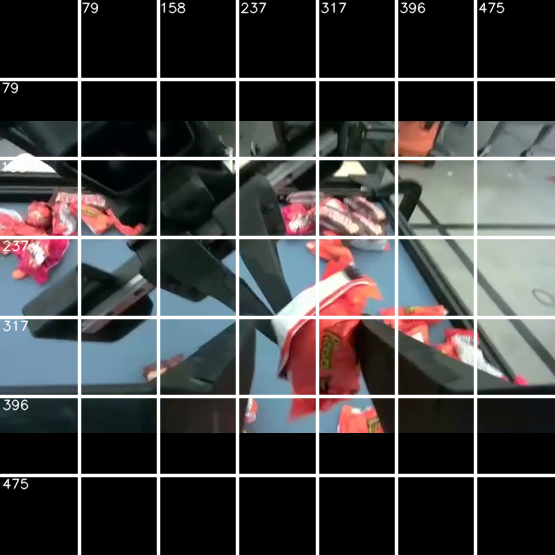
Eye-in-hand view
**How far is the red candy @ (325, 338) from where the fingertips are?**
about 1.6 centimetres

